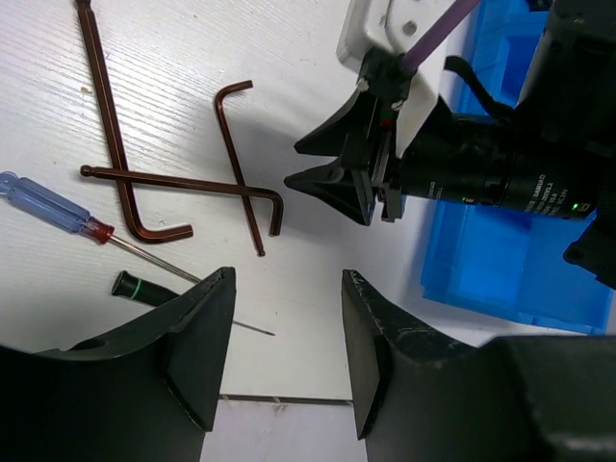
how far is the blue-handled screwdriver at pixel (x=24, y=192) away from the gripper tips
A) 93 millimetres
B) 197 millimetres

B) 197 millimetres

left/right distance from the fingertips to the hex key at pixel (x=178, y=233)
A) 91 millimetres left
B) 91 millimetres right

A) 91 millimetres left

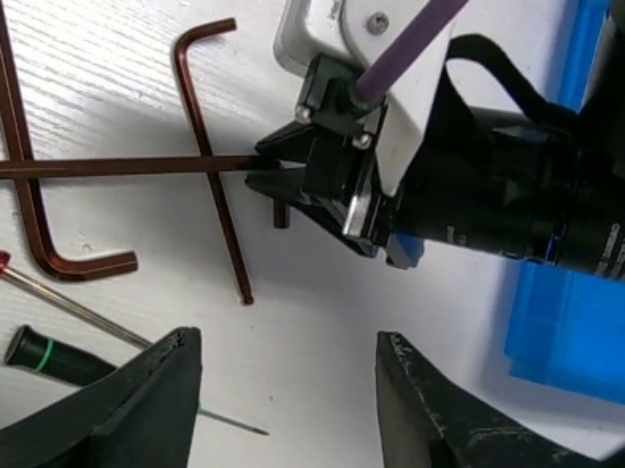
how far is the hex key at pixel (x=64, y=268) away from the gripper tips
A) 105 millimetres
B) 175 millimetres

B) 175 millimetres

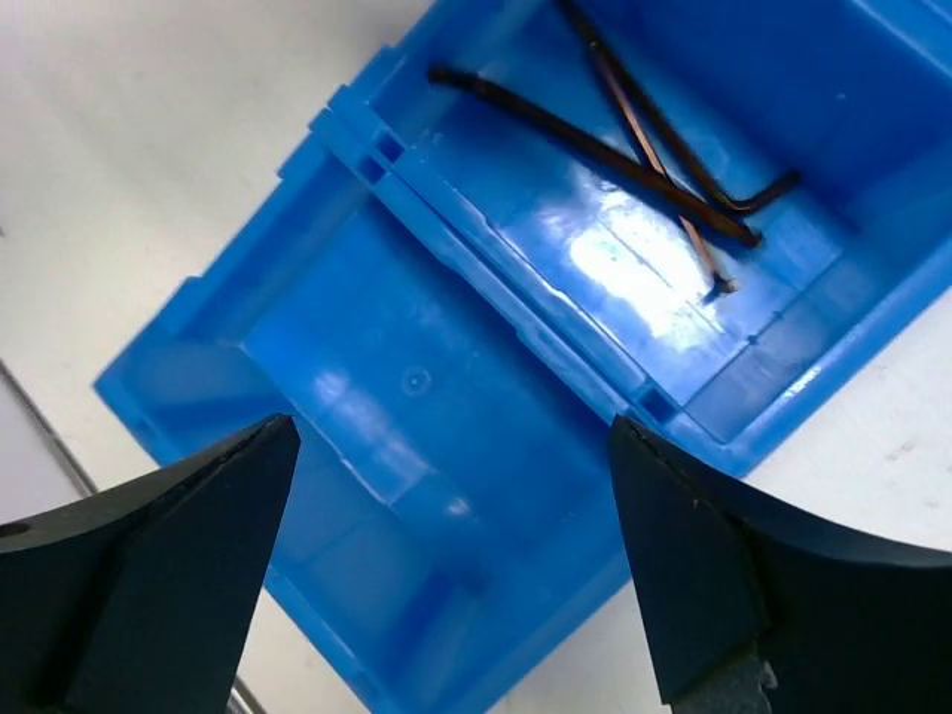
how far is the blue bin at pixel (x=444, y=293) away from the gripper tips
A) 399 millimetres
B) 85 millimetres
C) 184 millimetres

C) 184 millimetres

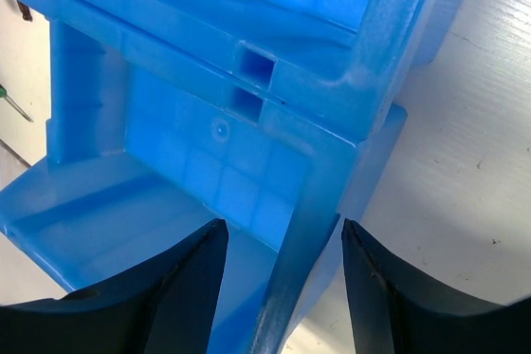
how far is the shorter black-handled screwdriver at pixel (x=1, y=93) away from the gripper tips
A) 820 millimetres
B) 1638 millimetres
C) 205 millimetres
D) 410 millimetres

D) 410 millimetres

